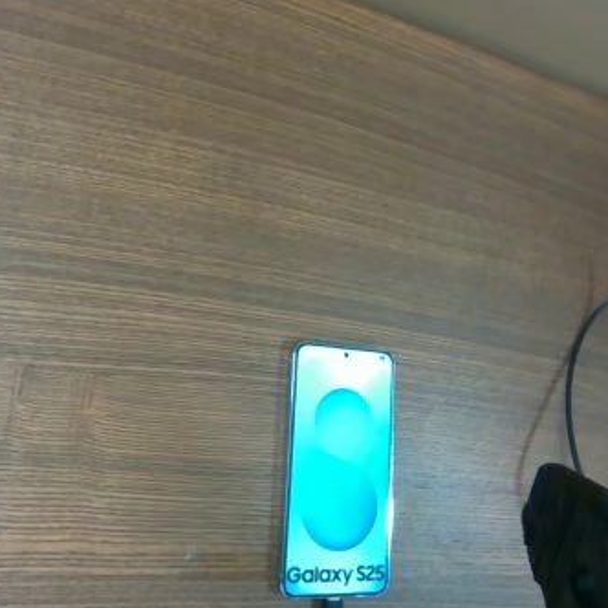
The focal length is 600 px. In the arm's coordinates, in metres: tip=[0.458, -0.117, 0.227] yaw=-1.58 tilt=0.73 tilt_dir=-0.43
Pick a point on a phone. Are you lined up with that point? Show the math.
Phone: at (337, 526)
Where the gripper would land if lowered straight down: (81, 433)
Gap right in the image: about 0.150 m
Gap up in the image: about -0.054 m
Image right, in the arm's axes = (cos(yaw), sin(yaw)) = (cos(-1.58), sin(-1.58)) = (-0.009, -1.000)
Image up, in the arm's axes = (-sin(yaw), cos(yaw)) = (1.000, -0.009)
Move = gap right * image right + gap up * image up = 0.150 * (-0.009, -1.000) + (-0.054) * (1.000, -0.009) = (-0.055, -0.150) m
Goal = tip + move = (0.458, -0.117) + (-0.055, -0.150) = (0.403, -0.267) m
Length of the move = sqrt((-0.055)^2 + (-0.150)^2) = 0.160 m
Lined up (within 0.02 m)? 0.160 >= 0.02, so no
